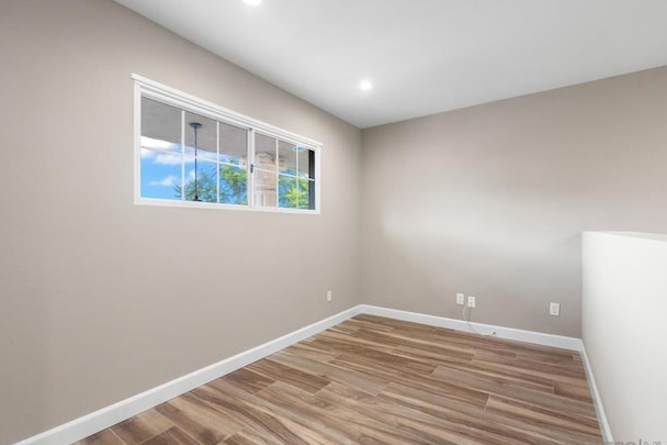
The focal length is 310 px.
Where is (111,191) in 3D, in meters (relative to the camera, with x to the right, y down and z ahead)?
(-1.40, -0.19, 1.91)

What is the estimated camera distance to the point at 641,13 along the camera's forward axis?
6.82 ft

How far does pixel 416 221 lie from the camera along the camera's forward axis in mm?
4040

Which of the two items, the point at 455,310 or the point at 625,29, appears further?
the point at 455,310

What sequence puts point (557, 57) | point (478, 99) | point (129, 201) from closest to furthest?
point (129, 201) < point (557, 57) < point (478, 99)

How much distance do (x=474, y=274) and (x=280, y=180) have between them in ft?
8.20

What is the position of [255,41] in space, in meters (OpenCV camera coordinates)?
(-0.61, -1.40, 2.38)

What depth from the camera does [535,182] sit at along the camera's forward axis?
3.30 meters

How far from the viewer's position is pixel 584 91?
10.1ft

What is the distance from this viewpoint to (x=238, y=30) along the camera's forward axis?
2.25 m

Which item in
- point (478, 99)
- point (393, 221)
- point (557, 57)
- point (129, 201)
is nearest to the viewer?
point (129, 201)

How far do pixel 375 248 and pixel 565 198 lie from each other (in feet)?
7.35

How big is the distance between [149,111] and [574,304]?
4.19 m

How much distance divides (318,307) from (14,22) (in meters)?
3.25

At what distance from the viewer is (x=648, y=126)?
9.16 feet

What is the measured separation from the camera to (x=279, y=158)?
326cm

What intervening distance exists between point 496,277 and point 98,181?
3785mm

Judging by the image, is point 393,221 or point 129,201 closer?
point 129,201

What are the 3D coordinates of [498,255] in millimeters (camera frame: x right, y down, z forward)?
(1881, 377, 3494)

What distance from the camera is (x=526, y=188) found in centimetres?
335

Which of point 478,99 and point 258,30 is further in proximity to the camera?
point 478,99

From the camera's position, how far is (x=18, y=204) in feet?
5.17

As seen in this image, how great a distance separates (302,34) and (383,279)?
122 inches
